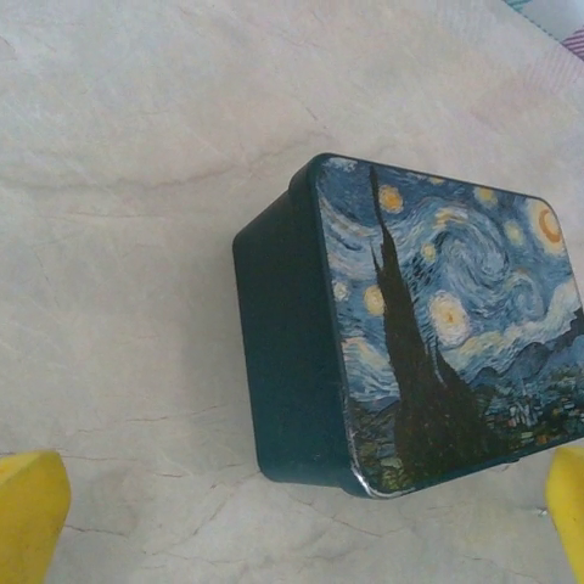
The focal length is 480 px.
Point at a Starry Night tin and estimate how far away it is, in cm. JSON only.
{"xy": [421, 355], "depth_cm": 18.3}
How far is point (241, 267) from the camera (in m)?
0.230
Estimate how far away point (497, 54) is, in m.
0.464
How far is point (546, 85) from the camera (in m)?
0.506
